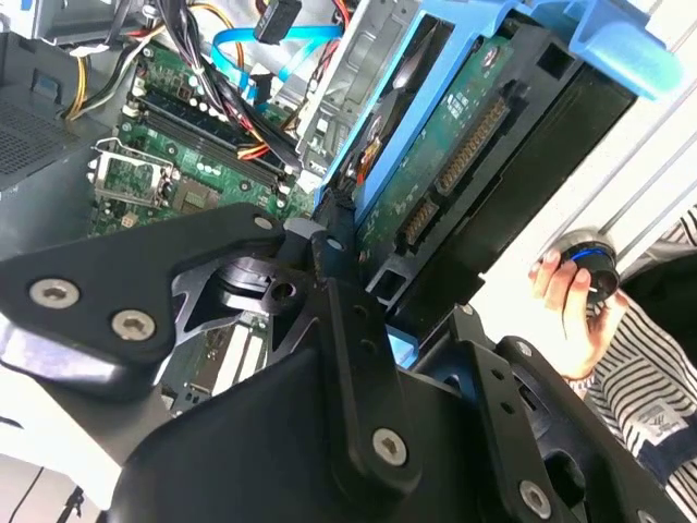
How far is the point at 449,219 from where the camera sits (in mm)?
115

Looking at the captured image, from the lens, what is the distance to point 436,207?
115 millimetres

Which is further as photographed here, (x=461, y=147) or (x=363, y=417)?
(x=461, y=147)

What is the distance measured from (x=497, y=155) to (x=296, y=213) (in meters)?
0.343

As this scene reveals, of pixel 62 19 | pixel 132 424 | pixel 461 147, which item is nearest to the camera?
pixel 132 424

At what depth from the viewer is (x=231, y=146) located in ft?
1.281

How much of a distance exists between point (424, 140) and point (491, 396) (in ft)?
0.252

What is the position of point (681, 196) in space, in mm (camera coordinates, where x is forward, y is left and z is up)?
(437, -343, 64)

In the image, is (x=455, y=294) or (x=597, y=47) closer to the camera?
(x=597, y=47)

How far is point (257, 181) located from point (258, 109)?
0.089m

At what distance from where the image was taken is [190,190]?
426 mm

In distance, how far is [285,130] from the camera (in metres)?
0.343

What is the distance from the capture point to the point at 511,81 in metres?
0.100

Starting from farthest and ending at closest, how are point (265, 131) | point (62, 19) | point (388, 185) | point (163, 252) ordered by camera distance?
point (265, 131)
point (62, 19)
point (388, 185)
point (163, 252)

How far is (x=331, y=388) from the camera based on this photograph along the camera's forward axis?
0.072m

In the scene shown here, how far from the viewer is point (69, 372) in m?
0.060

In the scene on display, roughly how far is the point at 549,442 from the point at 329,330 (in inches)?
2.34

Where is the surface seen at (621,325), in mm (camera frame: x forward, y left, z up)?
(690, -443, -106)

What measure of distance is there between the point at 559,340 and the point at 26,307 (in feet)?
1.594

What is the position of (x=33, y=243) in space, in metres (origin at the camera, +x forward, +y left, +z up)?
(0.361, 0.264, 0.014)

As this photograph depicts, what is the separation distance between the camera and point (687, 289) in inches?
26.00

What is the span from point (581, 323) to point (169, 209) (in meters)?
0.431

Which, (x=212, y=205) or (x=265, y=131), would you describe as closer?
(x=265, y=131)
